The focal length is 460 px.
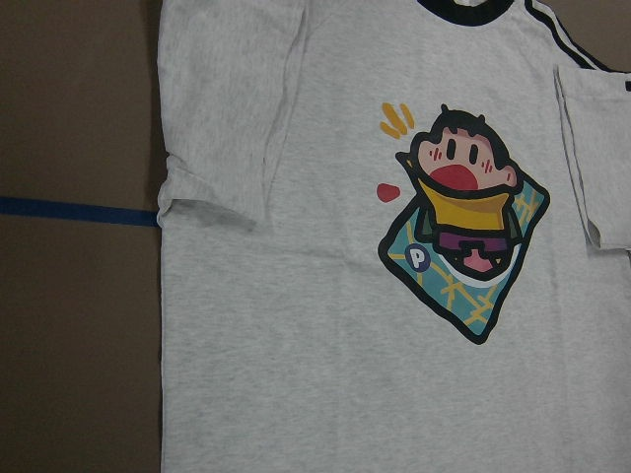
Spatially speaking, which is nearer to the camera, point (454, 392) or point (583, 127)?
point (454, 392)

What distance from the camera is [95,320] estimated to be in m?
0.27

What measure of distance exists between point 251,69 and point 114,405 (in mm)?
245

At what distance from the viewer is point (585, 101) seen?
0.52 metres

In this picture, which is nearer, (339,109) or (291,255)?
(291,255)

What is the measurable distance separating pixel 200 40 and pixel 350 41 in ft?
0.42

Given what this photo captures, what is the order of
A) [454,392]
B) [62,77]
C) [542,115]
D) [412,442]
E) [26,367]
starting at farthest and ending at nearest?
[542,115] > [454,392] > [412,442] > [62,77] > [26,367]

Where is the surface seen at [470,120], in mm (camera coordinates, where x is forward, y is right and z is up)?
(436, 147, 113)

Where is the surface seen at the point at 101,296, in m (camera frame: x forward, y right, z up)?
(0.274, -0.128, -0.034)

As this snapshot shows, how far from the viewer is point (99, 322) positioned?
0.27m

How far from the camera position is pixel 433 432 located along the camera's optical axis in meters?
0.37

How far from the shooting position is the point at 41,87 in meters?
0.28

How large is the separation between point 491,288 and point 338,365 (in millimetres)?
171

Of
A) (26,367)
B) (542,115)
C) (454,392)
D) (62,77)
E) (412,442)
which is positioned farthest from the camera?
(542,115)

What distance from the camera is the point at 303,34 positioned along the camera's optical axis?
0.36 metres

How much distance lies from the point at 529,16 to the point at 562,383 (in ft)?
1.27

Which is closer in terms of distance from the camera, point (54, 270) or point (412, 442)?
point (54, 270)

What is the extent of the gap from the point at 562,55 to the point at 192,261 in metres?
0.48

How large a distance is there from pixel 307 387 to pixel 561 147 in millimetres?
382

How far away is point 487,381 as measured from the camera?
1.309 feet

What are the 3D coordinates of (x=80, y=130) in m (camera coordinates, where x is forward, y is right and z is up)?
(0.282, -0.145, 0.067)

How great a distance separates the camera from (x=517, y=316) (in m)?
0.43

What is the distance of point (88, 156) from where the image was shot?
0.924 feet
